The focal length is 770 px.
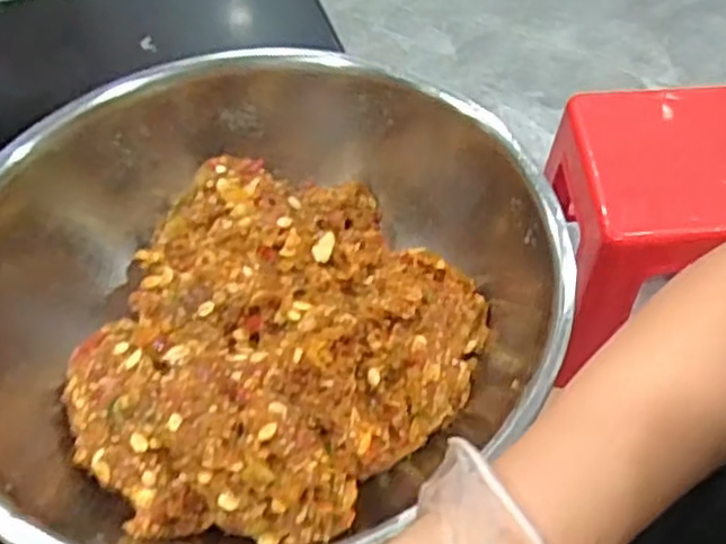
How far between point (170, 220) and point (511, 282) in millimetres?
209

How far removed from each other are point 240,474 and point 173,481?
0.126 ft

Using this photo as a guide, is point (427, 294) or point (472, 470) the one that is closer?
point (472, 470)

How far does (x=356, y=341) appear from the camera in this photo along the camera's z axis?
0.42 meters

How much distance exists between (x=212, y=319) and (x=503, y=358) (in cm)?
16.7

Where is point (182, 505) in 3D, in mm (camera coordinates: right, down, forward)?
(-83, 111, 389)

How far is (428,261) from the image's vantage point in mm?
451

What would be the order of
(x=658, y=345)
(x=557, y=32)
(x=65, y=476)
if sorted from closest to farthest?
(x=658, y=345)
(x=65, y=476)
(x=557, y=32)

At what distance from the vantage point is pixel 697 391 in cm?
27.6

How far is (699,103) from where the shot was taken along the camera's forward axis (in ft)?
3.42

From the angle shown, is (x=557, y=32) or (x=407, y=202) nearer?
(x=407, y=202)

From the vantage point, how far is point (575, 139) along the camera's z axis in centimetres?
105.9

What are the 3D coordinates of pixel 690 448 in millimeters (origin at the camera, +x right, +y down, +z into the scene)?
(126, 68, 277)

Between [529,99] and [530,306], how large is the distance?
138.6cm

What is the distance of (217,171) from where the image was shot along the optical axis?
18.52 inches

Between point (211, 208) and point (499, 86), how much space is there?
1466mm

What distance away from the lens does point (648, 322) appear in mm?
311

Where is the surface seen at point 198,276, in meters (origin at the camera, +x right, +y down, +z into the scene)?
(-0.084, 0.003, 0.439)

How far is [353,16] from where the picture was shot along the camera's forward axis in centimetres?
203.4

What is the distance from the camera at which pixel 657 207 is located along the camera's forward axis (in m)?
0.95

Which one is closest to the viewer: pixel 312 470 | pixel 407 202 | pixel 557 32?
pixel 312 470

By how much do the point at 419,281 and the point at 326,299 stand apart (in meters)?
0.06
